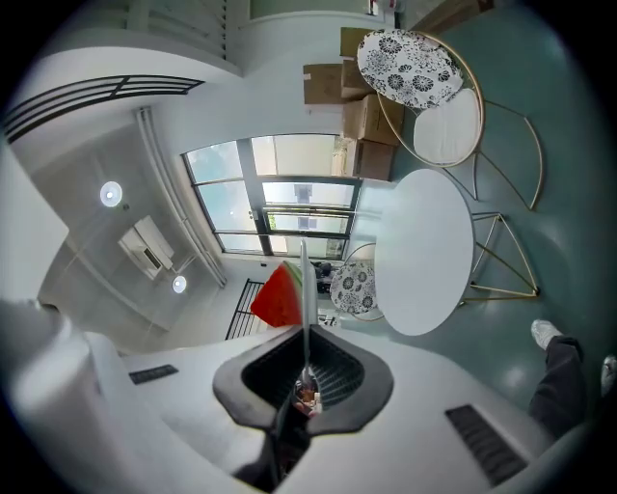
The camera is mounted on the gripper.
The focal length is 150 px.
[request] Estimate depth: the watermelon at (x=279, y=295). Answer in feet.
[reply] 0.4
[request] Need to know how much deeper the surface at (x=219, y=215) is than the table at (x=424, y=252). Answer in feet.
[reply] 11.6
[request] Need depth of the surface at (x=329, y=155) from the camera. Answer in feet.
[reply] 8.7
[request] Which is nearer to the camera, would you say: the surface at (x=246, y=189) or the surface at (x=259, y=216)?
[reply] surface at (x=246, y=189)
